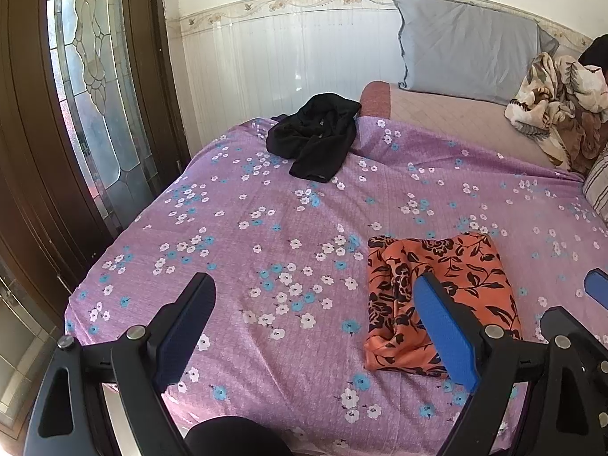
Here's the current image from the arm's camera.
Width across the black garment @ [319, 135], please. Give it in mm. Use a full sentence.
The width across the black garment @ [319, 135] works out to 223 mm.
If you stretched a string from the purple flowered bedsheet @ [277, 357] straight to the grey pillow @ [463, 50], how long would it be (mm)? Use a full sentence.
Going straight from the purple flowered bedsheet @ [277, 357] to the grey pillow @ [463, 50] covers 1005 mm.
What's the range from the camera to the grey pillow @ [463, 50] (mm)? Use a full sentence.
The grey pillow @ [463, 50] lies at roughly 730 mm from the camera.
